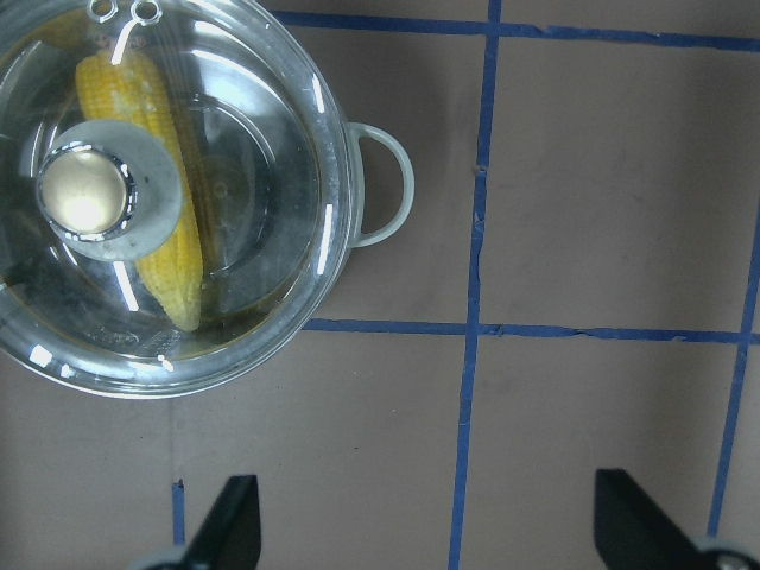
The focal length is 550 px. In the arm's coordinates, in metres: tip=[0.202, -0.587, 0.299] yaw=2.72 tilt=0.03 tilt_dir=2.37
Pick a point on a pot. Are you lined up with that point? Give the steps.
Pot: pixel (122, 143)
Going straight down, the gripper lands at: (388, 319)
Error right in the image ≈ -0.129 m
Error up in the image ≈ 0.117 m
Image right, in the arm's axes = (cos(yaw), sin(yaw)) = (cos(2.72), sin(2.72)) = (-0.912, 0.409)
Image up, in the arm's axes = (-sin(yaw), cos(yaw)) = (-0.409, -0.912)
Move = error right · image right + error up · image up = -0.129 · (-0.912, 0.409) + 0.117 · (-0.409, -0.912) = (0.070, -0.159) m
Target = tip + move = (0.202, -0.587) + (0.070, -0.159) = (0.272, -0.746) m
Length of the move = √(0.070² + (-0.159)²) = 0.174 m
Lined up (within 0.02 m)? 0.174 ≥ 0.02, so no
